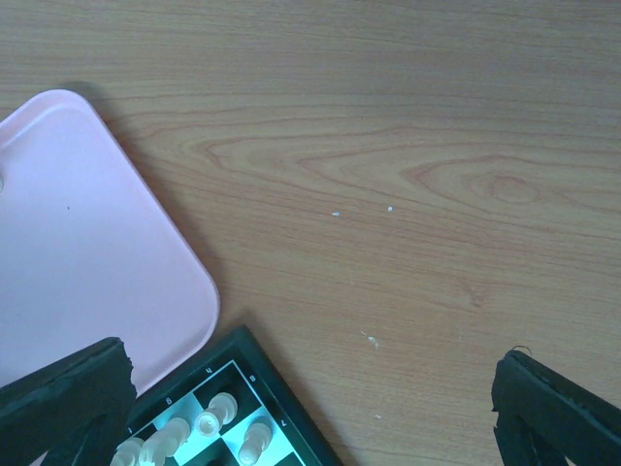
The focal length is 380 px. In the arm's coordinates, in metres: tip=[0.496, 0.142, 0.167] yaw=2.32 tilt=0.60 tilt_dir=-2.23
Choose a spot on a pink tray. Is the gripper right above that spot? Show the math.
Pink tray: at (98, 264)
Spot straight below the gripper: (342, 318)
Gap right in the image: about -0.171 m
Gap up in the image: about 0.035 m
Image right, in the arm's axes = (cos(yaw), sin(yaw)) = (cos(2.32), sin(2.32)) = (-0.681, 0.732)
Image up, in the arm's axes = (-sin(yaw), cos(yaw)) = (-0.732, -0.681)
Move = gap right * image right + gap up * image up = -0.171 * (-0.681, 0.732) + 0.035 * (-0.732, -0.681) = (0.091, -0.149) m
Target = tip + move = (0.496, 0.142) + (0.091, -0.149) = (0.587, -0.007) m
Length of the move = sqrt(0.091^2 + (-0.149)^2) = 0.175 m
Lined up (within 0.02 m)? 0.175 >= 0.02, so no
